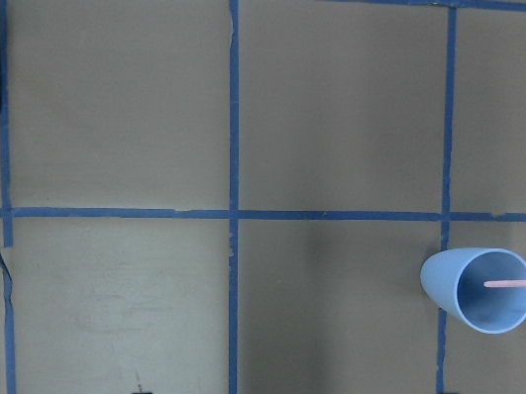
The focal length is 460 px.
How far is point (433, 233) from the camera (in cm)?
52.5
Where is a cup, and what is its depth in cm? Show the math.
Position in the image: (454, 274)
Opposite edges: (478, 247), (478, 331)
Span in the image = 331 - 247 = 84 px
Real span: about 8.0 cm
Distance from the camera = focal length * real span / span in the image = 460 * 8.0 / 84 = 43.8 cm
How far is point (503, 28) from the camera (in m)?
0.52
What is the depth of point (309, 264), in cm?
51.6
